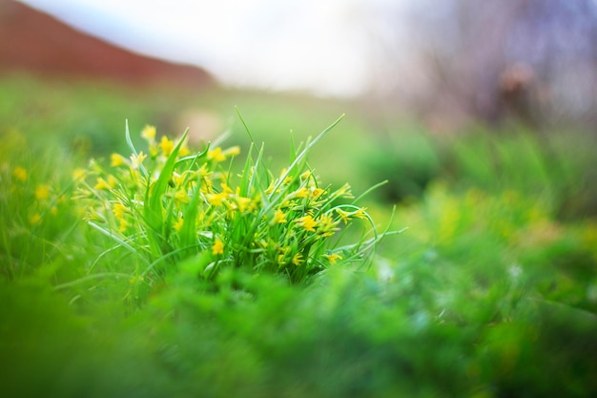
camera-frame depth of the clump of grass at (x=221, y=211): 0.56 metres
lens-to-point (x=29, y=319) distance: 0.43 metres
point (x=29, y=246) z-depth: 0.58 metres
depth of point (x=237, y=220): 0.52 metres
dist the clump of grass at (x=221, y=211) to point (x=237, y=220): 0.04 metres
